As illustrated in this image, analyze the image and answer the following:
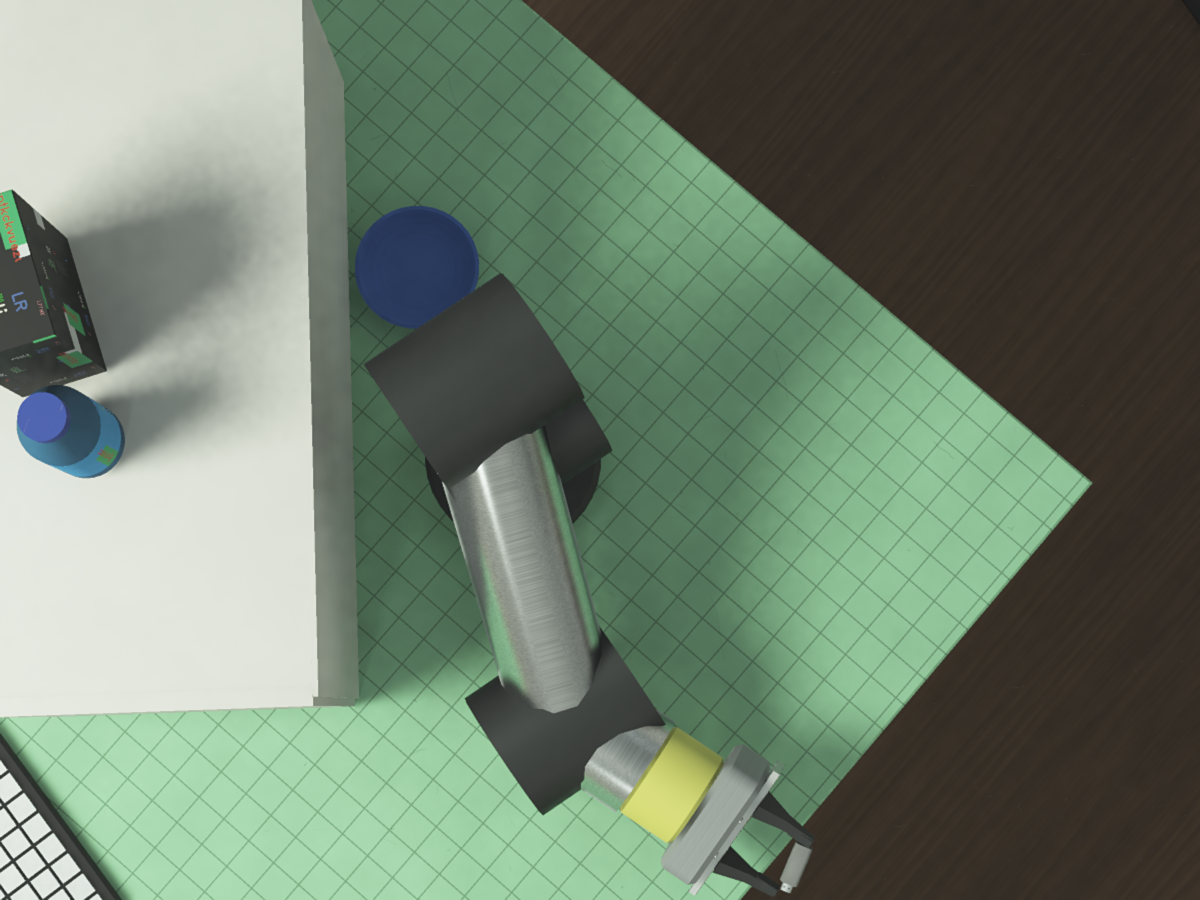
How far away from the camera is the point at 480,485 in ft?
5.611

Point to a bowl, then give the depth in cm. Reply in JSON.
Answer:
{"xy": [415, 265], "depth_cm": 197.8}

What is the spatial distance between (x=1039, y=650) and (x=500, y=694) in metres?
1.181

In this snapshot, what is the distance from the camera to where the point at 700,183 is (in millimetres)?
1989

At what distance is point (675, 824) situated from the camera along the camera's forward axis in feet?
5.973

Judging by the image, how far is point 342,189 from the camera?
76.94 inches

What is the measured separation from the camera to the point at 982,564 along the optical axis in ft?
6.428

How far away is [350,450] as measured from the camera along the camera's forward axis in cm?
194.6

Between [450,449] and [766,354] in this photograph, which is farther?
[766,354]

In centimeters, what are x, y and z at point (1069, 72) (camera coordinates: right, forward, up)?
(54.5, 292.9, 43.8)

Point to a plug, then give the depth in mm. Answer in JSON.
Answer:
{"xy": [795, 866], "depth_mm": 1844}

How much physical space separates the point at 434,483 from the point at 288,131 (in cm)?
34.5

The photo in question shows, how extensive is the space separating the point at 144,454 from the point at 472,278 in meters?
0.380

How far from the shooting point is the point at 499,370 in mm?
1661

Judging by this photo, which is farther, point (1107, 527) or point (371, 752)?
point (1107, 527)

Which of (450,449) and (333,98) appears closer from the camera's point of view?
(450,449)

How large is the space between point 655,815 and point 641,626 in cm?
18.2

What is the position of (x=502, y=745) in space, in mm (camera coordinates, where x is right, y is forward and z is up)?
(-70, 1806, -211)

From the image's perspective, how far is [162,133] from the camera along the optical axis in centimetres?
169.5
